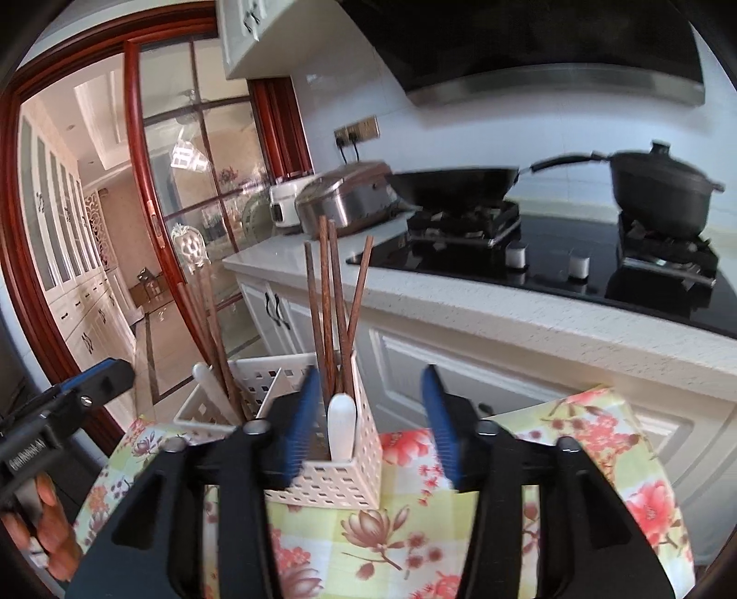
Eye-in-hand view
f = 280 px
The real-world distance between pixel 496,246 and the white perforated utensil basket at 341,484 is approximately forty-seven centimetres.
Of the white perforated utensil basket at 341,484 and pixel 496,246, the more distant from the viewpoint is pixel 496,246.
distance from pixel 459,310 to pixel 336,265 is roughly twenty-one centimetres
The distance between the lens and pixel 274,78 is one hundred seven centimetres.
The distance from the camera to pixel 336,265 is twenty centimetres.
A straight line from pixel 412,249 to pixel 550,227 would be thirty-four centimetres long.
Pixel 412,249 appears at a camera distance of fifty-eight centimetres.
The straight-line distance between pixel 216,346 and pixel 274,78 is one hundred fifty-two centimetres.
